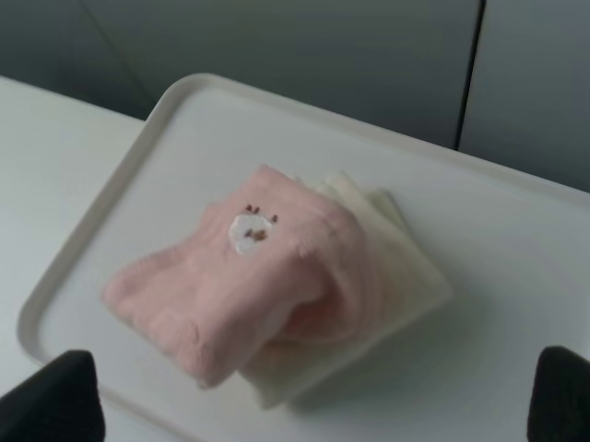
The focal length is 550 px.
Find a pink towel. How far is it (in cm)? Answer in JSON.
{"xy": [275, 266], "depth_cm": 29.0}
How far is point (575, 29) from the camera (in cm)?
36.6
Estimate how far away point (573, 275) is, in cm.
36.5
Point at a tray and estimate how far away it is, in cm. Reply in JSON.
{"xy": [504, 230], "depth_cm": 38.4}
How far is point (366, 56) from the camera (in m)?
0.481
